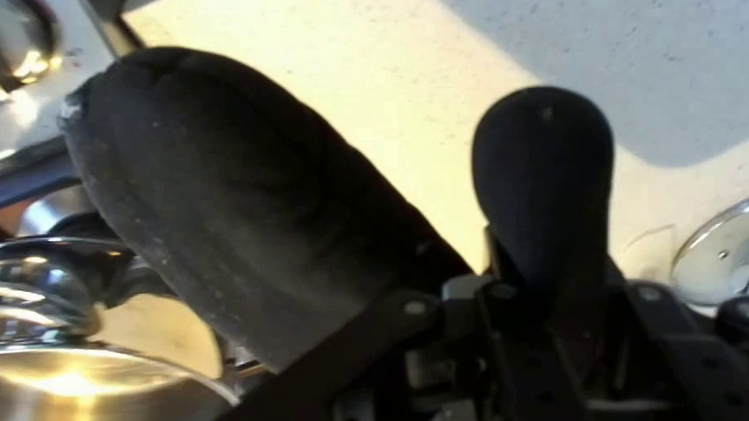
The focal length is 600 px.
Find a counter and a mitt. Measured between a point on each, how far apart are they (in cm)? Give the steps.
Counter: at (424, 85), depth ≈ 39.6 cm
Mitt: at (251, 201), depth ≈ 17.0 cm
Offset across the image ≈ 9.0 cm
Depth offset = 39.6 - 17.0 = 22.6 cm
Straight-line distance = √(offset across the image² + depth offset²) = √(9.0² + 22.6²) = 24.3 cm
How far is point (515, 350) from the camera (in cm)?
10.0
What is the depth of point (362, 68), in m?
0.379
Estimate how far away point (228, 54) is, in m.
0.358
